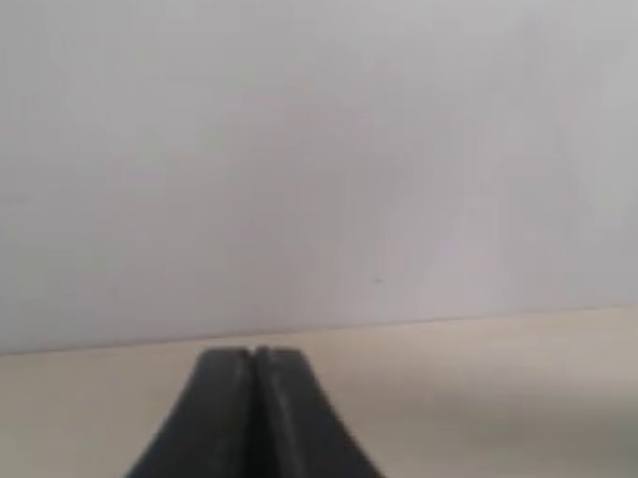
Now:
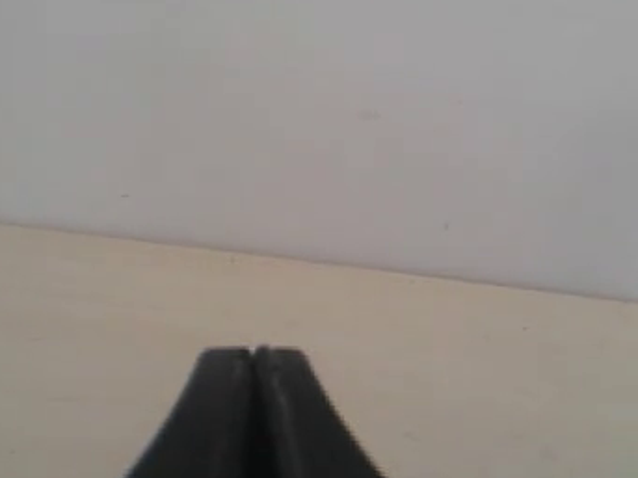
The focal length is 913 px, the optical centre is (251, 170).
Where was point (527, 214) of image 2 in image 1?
[190, 271]
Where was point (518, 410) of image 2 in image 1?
hidden
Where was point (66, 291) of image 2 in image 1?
out of view
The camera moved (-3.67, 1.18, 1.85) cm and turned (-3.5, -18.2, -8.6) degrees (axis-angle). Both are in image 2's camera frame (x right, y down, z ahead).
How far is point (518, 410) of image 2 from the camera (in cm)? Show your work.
Same point in image 1: hidden, so can't triangulate
Depth ≈ 56.3 cm
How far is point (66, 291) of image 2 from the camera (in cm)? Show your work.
Same point in image 1: out of view, so can't triangulate
Depth ≈ 60.6 cm
